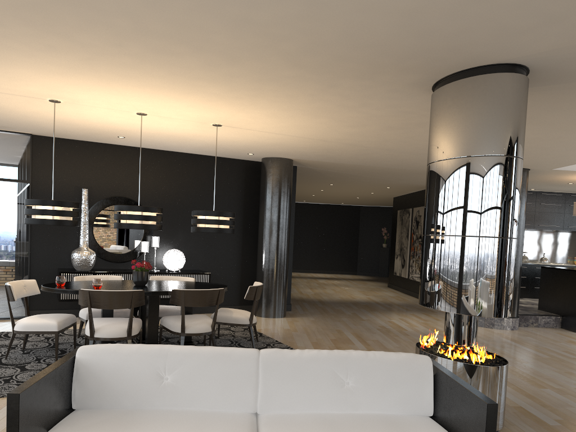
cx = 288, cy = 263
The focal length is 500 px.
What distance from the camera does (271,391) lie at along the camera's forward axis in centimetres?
263

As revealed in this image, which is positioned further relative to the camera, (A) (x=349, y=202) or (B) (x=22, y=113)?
(A) (x=349, y=202)

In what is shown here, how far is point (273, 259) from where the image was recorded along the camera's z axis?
847 cm

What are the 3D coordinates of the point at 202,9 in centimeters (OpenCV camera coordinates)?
(-50, -150, 294)

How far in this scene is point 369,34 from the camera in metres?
3.18

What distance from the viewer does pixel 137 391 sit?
2582 mm

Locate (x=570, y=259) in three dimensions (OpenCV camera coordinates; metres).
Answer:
(7.03, -0.10, 12.38)

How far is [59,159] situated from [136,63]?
419cm

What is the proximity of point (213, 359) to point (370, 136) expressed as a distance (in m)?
4.52

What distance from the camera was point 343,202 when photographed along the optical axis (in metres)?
18.3

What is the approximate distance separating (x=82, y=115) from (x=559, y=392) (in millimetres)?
6031

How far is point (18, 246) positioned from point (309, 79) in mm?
5382

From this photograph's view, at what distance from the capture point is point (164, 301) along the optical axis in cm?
835

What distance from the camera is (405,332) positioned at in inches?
306

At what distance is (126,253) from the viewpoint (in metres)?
7.99

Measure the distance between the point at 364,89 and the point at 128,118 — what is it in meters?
3.06

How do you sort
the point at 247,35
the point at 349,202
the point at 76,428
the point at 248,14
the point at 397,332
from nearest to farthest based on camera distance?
the point at 76,428 < the point at 248,14 < the point at 247,35 < the point at 397,332 < the point at 349,202

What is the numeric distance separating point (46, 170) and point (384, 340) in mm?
5575

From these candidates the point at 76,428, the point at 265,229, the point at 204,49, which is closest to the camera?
the point at 76,428

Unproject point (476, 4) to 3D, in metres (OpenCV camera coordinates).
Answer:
(1.03, -1.42, 2.71)

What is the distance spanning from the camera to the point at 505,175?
3.61 meters

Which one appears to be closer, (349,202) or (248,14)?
(248,14)

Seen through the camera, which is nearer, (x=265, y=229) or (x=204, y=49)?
(x=204, y=49)
